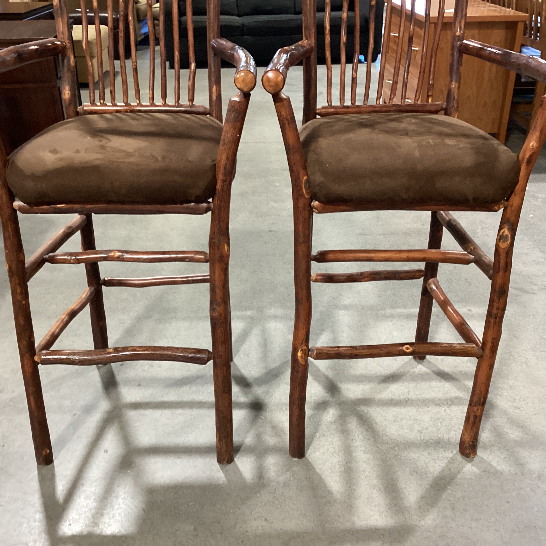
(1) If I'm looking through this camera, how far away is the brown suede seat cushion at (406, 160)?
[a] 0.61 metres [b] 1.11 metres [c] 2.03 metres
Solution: [c]
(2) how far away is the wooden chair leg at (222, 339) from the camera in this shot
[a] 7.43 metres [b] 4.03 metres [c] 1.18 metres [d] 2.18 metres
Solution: [d]
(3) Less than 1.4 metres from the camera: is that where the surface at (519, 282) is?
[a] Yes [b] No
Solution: [b]
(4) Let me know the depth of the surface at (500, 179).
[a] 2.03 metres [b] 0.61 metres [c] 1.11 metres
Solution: [a]
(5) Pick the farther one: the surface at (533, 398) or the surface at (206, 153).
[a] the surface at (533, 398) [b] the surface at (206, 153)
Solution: [a]
